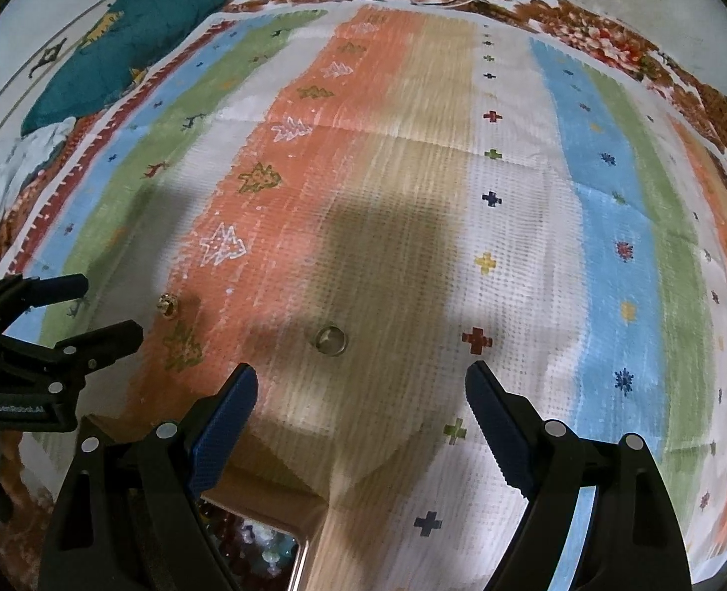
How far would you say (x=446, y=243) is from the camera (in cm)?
20.8

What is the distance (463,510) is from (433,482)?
0.088 ft

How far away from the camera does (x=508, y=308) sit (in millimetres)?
188

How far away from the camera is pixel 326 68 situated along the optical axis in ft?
0.997

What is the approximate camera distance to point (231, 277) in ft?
0.673

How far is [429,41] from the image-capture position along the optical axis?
0.327 m

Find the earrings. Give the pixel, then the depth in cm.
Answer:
(167, 306), 19.9 cm

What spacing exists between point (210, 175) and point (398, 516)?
0.304 m

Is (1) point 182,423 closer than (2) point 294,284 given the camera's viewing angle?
Yes

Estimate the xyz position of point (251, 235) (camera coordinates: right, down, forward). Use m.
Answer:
(-0.084, -0.044, 0.216)

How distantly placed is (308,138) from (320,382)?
211 mm

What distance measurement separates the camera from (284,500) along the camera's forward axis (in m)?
0.133

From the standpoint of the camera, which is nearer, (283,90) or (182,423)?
(182,423)

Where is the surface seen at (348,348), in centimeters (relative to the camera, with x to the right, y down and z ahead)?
(-0.9, 3.2, 18.5)

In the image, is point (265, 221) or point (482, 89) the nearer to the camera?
point (265, 221)

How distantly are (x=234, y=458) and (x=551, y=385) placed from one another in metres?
0.208

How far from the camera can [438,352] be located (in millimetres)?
180

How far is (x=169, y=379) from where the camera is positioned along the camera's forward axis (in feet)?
0.592
